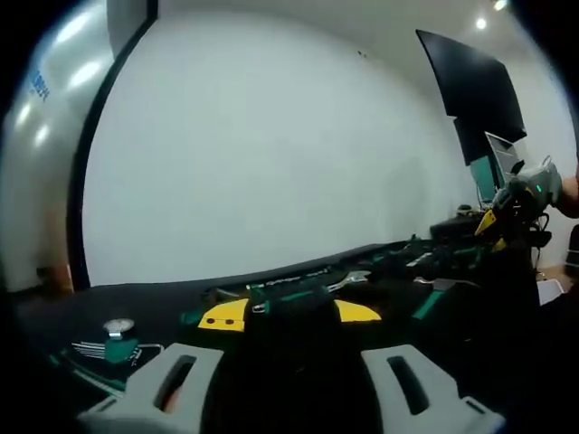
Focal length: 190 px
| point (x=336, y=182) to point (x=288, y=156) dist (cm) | 24.1 |
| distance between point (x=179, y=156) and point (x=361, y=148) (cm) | 82.6 |
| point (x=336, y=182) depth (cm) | 80.5 |
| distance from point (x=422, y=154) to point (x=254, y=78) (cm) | 130.4 |
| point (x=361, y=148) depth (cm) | 89.5 |
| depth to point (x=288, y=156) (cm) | 71.7 |
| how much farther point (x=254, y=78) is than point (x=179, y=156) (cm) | 14.4 |
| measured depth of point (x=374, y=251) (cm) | 47.5 |
